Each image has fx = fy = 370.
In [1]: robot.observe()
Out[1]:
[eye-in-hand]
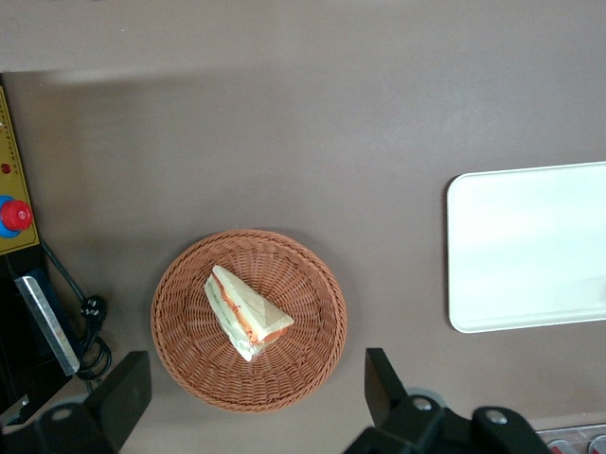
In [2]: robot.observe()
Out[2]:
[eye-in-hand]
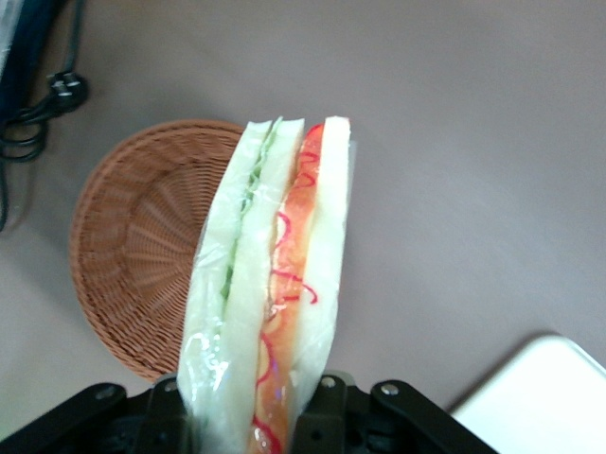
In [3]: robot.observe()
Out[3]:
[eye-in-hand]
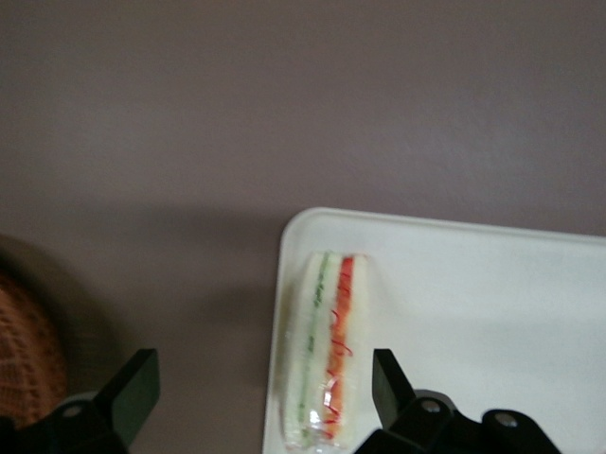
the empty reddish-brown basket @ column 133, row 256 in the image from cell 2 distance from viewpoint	0.438 m
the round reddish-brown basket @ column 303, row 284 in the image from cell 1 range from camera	0.586 m
